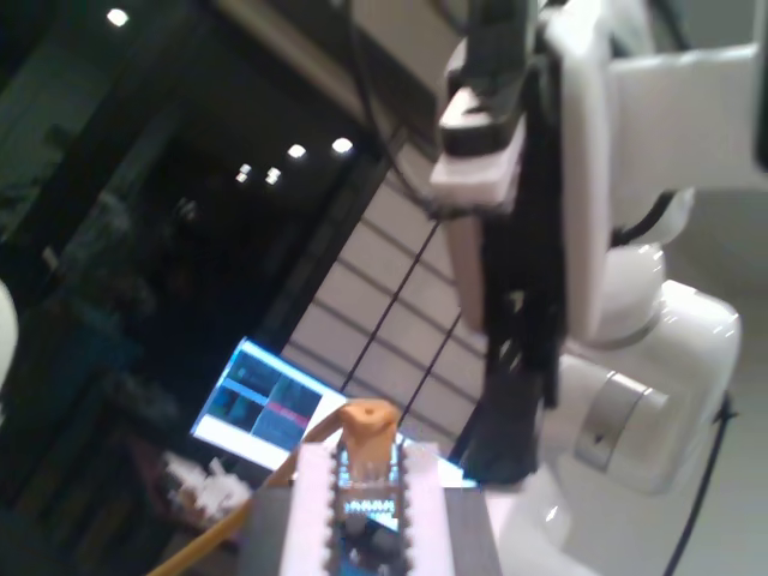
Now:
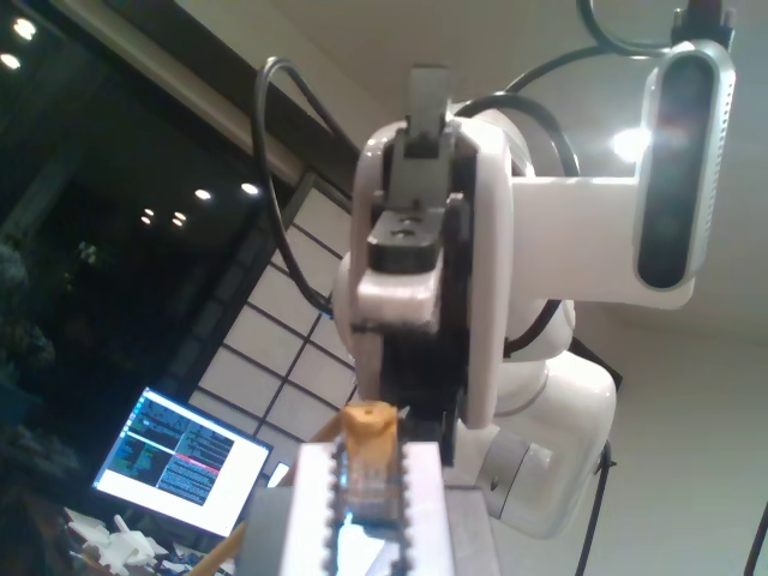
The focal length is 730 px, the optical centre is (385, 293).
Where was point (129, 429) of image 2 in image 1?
[224, 379]
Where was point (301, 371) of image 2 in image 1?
[389, 329]
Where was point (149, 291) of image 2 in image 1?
[244, 246]
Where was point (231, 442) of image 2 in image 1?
[319, 395]
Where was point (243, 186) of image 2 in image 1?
[334, 144]
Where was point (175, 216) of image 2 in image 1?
[270, 173]
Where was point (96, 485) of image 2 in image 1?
[194, 431]
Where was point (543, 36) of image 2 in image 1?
out of view
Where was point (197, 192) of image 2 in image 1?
[291, 149]
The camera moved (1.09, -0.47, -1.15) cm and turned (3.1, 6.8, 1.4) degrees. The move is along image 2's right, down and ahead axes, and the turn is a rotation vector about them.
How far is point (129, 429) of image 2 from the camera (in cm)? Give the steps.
In image 1: (224, 379)
Lens distortion: small
Without the rotation = (224, 379) rotated by (-3.1, -6.8, -1.4) degrees = (131, 428)
Parallax in x = 131 - 129 = 2 px, too small to triangulate
Depth by eye: about 304.4 cm
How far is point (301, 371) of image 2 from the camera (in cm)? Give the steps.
In image 1: (389, 329)
Lens distortion: small
Without the rotation = (389, 329) rotated by (-3.1, -6.8, -1.4) degrees = (303, 370)
Parallax in x = 303 - 301 = 2 px, too small to triangulate
Depth by eye: about 468.4 cm
